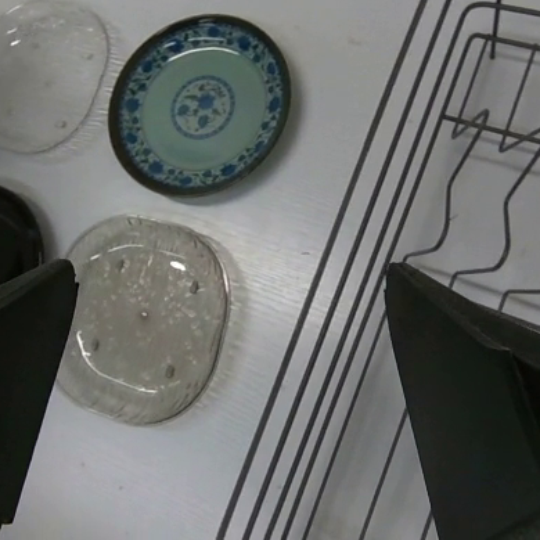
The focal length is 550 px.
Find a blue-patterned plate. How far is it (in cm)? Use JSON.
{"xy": [201, 96], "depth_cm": 43.1}
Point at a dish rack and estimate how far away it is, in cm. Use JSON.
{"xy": [518, 173], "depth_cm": 35.0}
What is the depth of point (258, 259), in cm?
38.9
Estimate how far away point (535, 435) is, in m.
0.071
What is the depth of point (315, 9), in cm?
42.3
